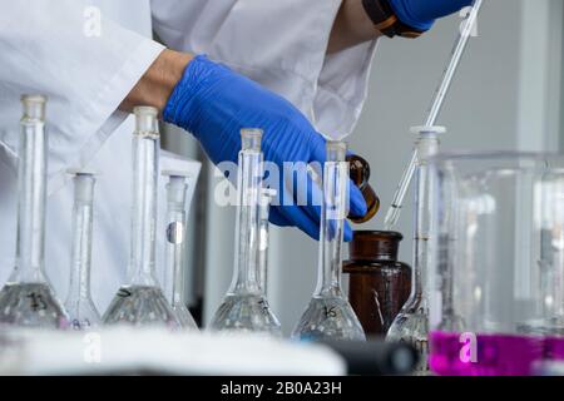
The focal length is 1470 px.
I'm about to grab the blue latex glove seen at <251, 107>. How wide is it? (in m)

0.08 m

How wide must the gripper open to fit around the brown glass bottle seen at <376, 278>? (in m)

0.05 m

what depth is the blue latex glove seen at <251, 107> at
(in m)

1.36 m

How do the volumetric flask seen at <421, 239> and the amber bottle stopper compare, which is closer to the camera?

The volumetric flask

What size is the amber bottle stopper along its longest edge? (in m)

0.06 m

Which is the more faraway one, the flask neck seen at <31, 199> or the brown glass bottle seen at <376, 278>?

The brown glass bottle

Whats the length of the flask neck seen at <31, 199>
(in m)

0.12 m

